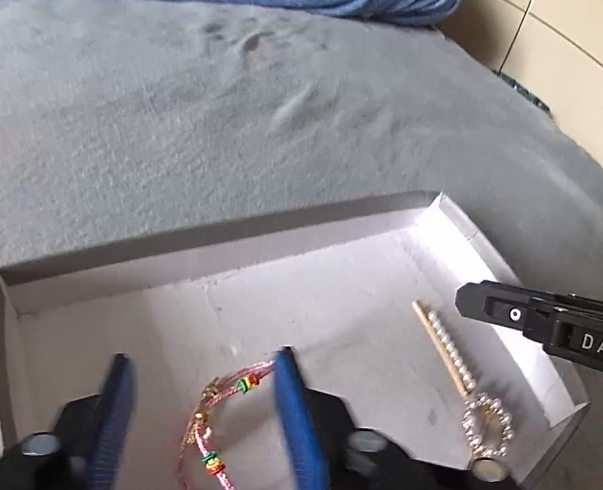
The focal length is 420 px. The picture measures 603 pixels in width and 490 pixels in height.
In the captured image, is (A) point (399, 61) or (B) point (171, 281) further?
(A) point (399, 61)

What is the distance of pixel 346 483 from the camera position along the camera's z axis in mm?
67

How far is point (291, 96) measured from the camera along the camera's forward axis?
0.427 meters

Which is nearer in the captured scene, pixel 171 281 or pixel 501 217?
pixel 171 281

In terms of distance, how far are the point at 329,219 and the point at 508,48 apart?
1.481 m

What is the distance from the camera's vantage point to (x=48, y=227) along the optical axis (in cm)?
21.7

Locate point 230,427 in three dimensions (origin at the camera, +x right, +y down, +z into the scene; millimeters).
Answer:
(-29, 81, 173)

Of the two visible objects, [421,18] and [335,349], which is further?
[421,18]

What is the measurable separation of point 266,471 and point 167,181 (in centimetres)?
19.9

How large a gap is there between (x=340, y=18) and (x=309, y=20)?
0.114m

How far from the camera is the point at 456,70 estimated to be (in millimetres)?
758

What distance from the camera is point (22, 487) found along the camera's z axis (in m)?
0.051

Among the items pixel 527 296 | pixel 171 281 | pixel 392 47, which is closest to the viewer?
pixel 527 296

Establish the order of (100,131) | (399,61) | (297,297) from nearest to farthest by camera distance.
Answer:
(297,297)
(100,131)
(399,61)

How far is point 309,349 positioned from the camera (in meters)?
0.215

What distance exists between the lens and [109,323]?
7.32 inches

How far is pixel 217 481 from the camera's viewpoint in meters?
0.154

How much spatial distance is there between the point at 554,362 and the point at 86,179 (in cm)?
33.8

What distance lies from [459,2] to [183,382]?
1.051 meters

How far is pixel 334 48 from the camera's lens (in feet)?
1.989

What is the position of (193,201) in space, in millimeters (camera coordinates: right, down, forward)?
(-70, -29, 271)

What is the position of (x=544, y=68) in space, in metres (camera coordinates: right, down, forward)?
(0.877, -0.595, 1.200)

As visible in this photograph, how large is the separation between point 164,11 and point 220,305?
0.561m
